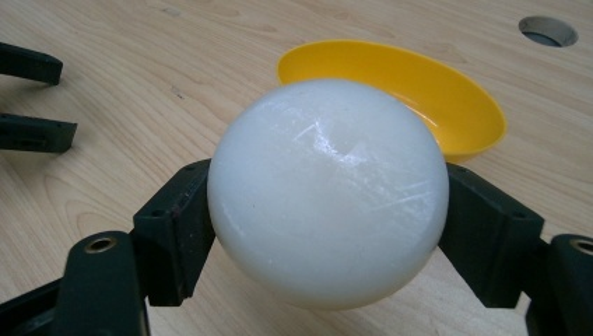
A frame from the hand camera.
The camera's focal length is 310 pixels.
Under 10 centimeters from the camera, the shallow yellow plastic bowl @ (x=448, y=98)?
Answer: No.
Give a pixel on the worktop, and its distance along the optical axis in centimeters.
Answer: (x=140, y=91), 25.1 centimeters
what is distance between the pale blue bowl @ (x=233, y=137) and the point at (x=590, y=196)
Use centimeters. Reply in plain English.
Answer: I don't see any pale blue bowl in this image.
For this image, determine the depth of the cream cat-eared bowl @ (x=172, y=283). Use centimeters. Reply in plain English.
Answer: There isn't a cream cat-eared bowl in this view.
